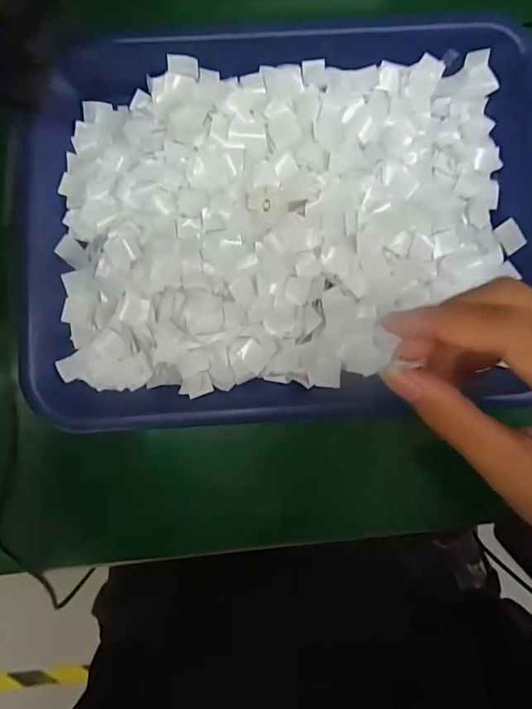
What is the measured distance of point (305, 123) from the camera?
0.955ft

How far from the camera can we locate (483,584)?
39.9cm

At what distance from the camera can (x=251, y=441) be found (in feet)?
1.916

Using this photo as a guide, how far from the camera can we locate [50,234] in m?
0.292

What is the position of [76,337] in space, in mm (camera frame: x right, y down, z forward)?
(-123, -13, 306)

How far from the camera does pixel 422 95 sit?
28.7 centimetres

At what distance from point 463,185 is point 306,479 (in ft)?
1.298

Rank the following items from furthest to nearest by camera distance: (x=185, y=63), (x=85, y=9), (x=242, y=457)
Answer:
(x=242, y=457) → (x=85, y=9) → (x=185, y=63)

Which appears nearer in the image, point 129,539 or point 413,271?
point 413,271

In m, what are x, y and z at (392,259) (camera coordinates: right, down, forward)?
(0.083, -0.062, 0.293)

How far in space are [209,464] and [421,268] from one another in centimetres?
37.2

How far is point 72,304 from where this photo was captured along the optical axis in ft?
0.991

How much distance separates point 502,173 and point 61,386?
12.56 inches

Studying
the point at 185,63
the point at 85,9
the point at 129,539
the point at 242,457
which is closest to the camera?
the point at 185,63

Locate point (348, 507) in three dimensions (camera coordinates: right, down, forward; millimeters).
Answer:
(96, 174, 567)

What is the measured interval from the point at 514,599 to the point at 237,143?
401 mm

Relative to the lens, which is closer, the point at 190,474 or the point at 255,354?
the point at 255,354

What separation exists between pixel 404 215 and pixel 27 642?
17.57 inches

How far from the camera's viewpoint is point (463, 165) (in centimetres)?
29.1

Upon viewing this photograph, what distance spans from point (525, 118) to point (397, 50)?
0.314ft

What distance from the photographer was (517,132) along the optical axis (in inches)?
11.07

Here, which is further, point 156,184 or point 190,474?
point 190,474

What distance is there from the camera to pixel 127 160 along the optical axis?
0.970 ft
